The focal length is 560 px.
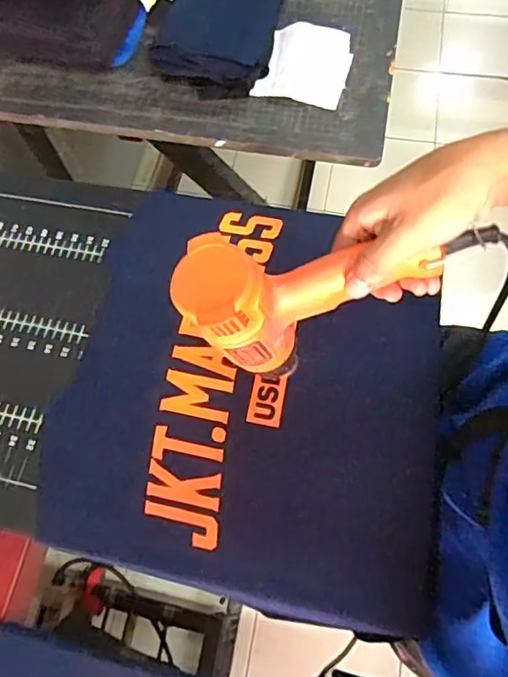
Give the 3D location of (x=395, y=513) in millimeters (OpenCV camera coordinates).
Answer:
(129, 157, 544)

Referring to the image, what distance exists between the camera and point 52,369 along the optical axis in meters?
0.605

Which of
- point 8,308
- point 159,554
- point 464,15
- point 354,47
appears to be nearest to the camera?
point 159,554

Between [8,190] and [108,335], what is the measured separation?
26.0 centimetres

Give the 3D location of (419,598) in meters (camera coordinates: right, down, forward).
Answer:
(0.141, 0.219, 0.519)

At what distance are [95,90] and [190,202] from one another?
257mm

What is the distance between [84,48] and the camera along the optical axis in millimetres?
712

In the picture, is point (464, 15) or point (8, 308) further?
point (464, 15)

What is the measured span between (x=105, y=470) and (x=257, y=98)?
0.505 m

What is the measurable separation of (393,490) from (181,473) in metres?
0.202

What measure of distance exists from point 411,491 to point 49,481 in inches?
13.70

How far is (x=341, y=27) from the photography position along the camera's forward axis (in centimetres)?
77.0

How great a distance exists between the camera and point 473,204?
0.344 m

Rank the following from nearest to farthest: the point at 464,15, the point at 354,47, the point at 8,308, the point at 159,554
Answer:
the point at 159,554 → the point at 8,308 → the point at 354,47 → the point at 464,15

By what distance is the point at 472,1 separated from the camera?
6.583 feet

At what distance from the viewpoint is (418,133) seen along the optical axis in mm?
1786

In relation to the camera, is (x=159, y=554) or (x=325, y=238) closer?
(x=159, y=554)

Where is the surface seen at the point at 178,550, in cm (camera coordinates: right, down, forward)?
(-7.1, 19.2, 54.2)

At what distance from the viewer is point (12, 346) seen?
61.7 centimetres

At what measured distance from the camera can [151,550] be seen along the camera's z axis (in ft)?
1.775

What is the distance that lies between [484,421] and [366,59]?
0.524m

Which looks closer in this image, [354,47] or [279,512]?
[279,512]

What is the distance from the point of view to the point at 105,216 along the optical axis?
0.667m
